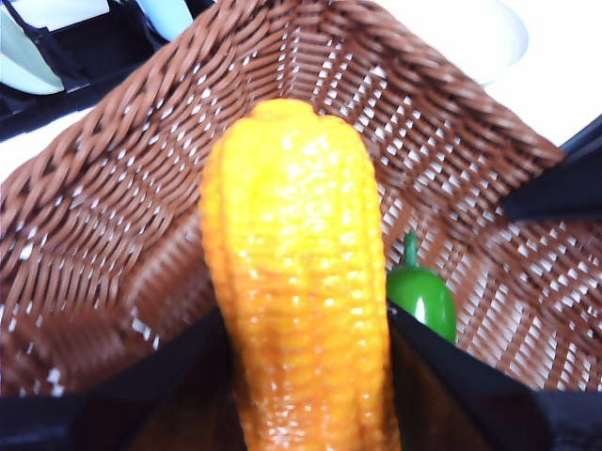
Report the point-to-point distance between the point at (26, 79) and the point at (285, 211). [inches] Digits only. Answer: 14
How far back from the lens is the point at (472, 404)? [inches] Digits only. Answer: 3
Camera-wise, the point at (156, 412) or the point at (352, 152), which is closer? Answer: point at (156, 412)
